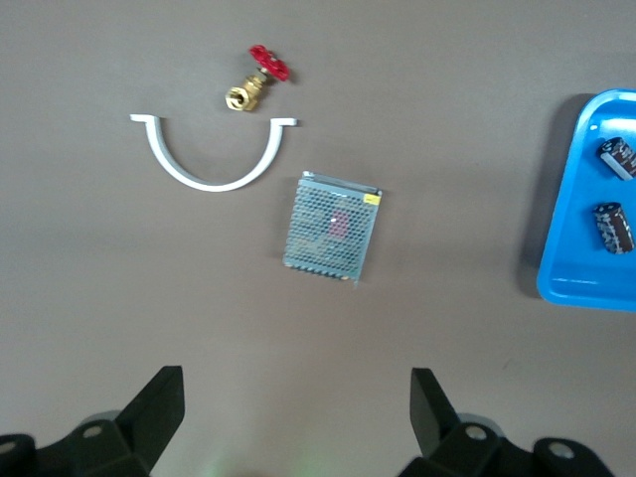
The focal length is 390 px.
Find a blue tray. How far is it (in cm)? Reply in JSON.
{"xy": [579, 273], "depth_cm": 51.5}
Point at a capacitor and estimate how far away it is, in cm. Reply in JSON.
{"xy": [610, 218], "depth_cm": 46.8}
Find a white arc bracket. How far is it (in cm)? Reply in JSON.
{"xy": [153, 123], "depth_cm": 47.0}
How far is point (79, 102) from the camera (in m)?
0.486
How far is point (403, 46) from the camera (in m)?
0.451
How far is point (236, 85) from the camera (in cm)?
47.2
